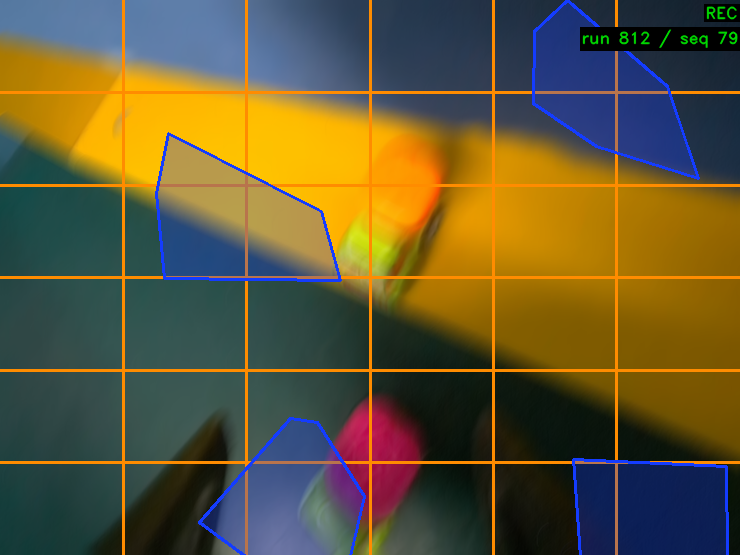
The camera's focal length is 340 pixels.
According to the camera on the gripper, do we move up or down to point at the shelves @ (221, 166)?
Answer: up
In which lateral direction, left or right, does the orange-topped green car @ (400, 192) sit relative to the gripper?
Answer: right
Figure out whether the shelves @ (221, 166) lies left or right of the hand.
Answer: left
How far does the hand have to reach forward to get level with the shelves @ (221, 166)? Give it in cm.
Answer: 13.3 cm
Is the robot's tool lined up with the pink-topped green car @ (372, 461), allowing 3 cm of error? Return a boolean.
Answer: true
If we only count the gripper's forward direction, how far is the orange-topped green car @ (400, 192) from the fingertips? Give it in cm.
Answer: 5.3 cm
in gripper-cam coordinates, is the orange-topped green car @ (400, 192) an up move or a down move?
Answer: up
